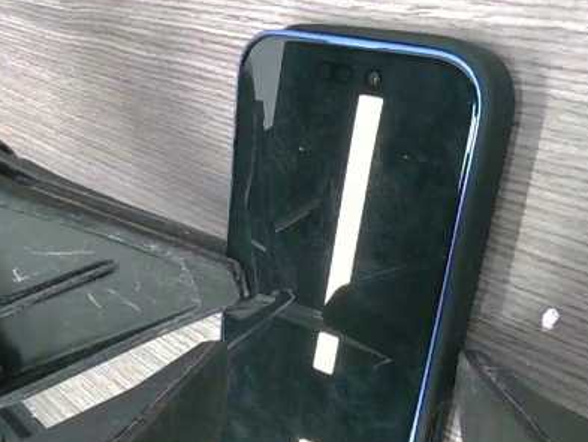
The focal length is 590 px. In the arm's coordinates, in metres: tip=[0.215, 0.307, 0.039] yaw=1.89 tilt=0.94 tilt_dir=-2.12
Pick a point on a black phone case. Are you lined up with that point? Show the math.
Black phone case: pixel (491, 143)
Going straight down, the gripper lands at: (354, 358)
Gap right in the picture ~ 0.034 m
Gap up in the picture ~ 0.054 m
Picture right, in the arm's axes = (cos(yaw), sin(yaw)) = (cos(1.89), sin(1.89)) = (-0.314, 0.949)
Picture up, in the arm's axes = (-sin(yaw), cos(yaw)) = (-0.949, -0.314)
Move = gap right * picture right + gap up * picture up = 0.034 * (-0.314, 0.949) + 0.054 * (-0.949, -0.314) = (-0.062, 0.015) m
Target = tip + move = (0.215, 0.307) + (-0.062, 0.015) = (0.153, 0.322) m
Distance to move = sqrt((-0.062)**2 + 0.015**2) = 0.064 m
Lined up (within 0.02 m)? 0.064 >= 0.02, so no
